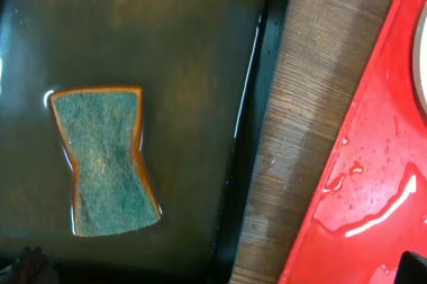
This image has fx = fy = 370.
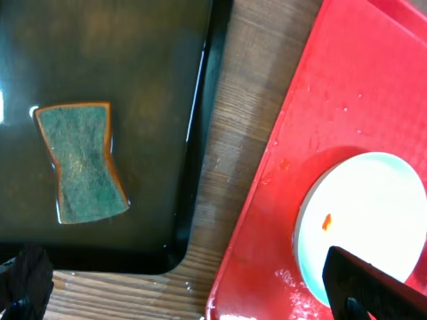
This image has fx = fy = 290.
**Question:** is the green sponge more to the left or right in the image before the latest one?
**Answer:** left

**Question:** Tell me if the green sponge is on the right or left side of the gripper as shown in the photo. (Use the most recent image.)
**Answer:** left

